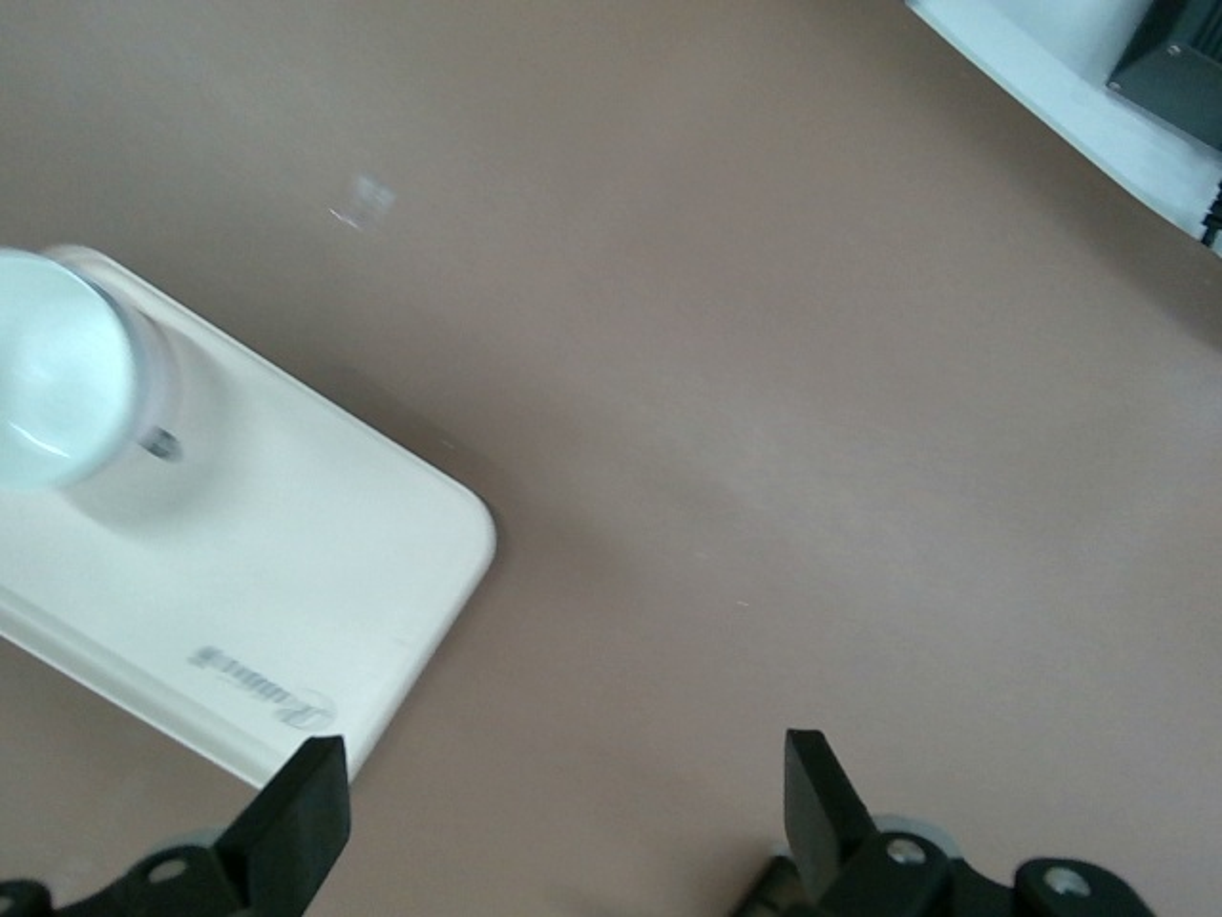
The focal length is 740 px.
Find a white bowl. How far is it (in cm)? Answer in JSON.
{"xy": [83, 362], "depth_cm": 40.9}
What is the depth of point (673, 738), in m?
0.454
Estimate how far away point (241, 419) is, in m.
0.433
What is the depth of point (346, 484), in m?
0.437
